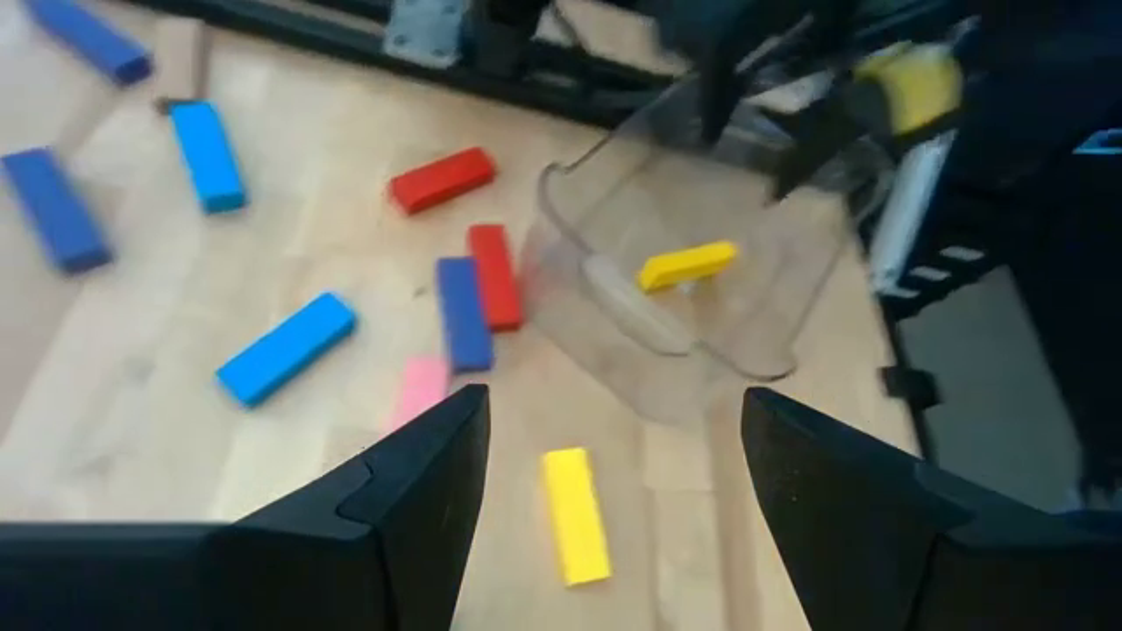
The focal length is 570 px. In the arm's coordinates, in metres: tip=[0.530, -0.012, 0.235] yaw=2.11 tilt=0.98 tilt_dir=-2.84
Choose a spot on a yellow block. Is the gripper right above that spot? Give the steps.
Yellow block: at (579, 528)
Spot straight below the gripper: (443, 594)
Error right in the picture ≈ 0.068 m
Error up in the picture ≈ 0.034 m
Picture right, in the arm's axes = (cos(yaw), sin(yaw)) = (cos(2.11), sin(2.11)) = (-0.513, 0.858)
Picture up, in the arm's axes = (-sin(yaw), cos(yaw)) = (-0.858, -0.513)
Move = error right × picture right + error up × picture up = 0.068 × (-0.513, 0.858) + 0.034 × (-0.858, -0.513) = (-0.064, 0.041) m
New position = tip + move = (0.530, -0.012) + (-0.064, 0.041) = (0.466, 0.029) m
Distance to move = √((-0.064)² + 0.041²) = 0.076 m
Lined up (within 0.02 m)? 0.076 ≥ 0.02, so no
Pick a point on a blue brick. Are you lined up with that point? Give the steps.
Blue brick: at (204, 146)
Spot straight below the gripper: (443, 594)
Error right in the picture ≈ -0.180 m
Error up in the picture ≈ 0.239 m
Picture right, in the arm's axes = (cos(yaw), sin(yaw)) = (cos(2.11), sin(2.11)) = (-0.513, 0.858)
Picture up, in the arm's axes = (-sin(yaw), cos(yaw)) = (-0.858, -0.513)
Move = error right × picture right + error up × picture up = -0.180 × (-0.513, 0.858) + 0.239 × (-0.858, -0.513) = (-0.113, -0.277) m
New position = tip + move = (0.530, -0.012) + (-0.113, -0.277) = (0.417, -0.289) m
Distance to move = √((-0.113)² + (-0.277)²) = 0.299 m
Lined up (within 0.02 m)? 0.299 ≥ 0.02, so no
